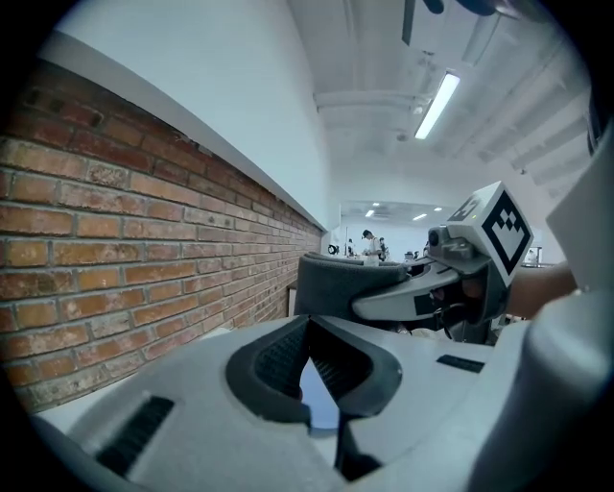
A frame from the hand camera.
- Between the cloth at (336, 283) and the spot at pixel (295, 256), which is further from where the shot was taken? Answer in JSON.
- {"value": "spot at pixel (295, 256)"}
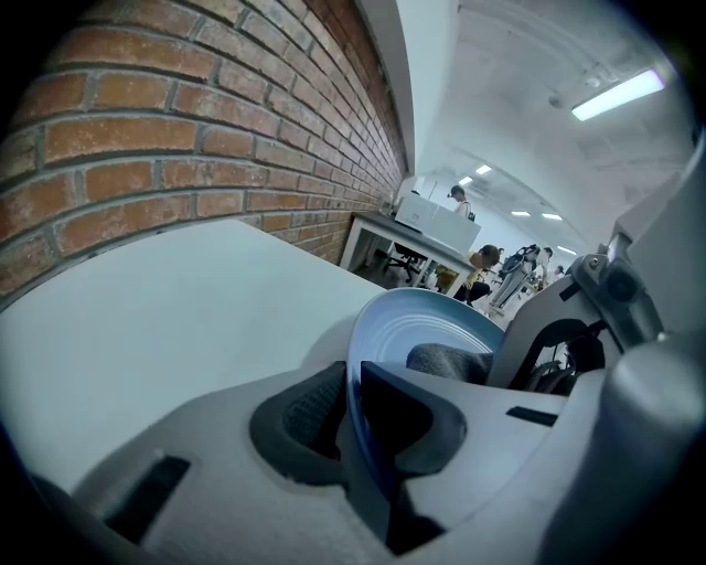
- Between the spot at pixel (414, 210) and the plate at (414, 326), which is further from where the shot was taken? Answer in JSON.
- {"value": "spot at pixel (414, 210)"}
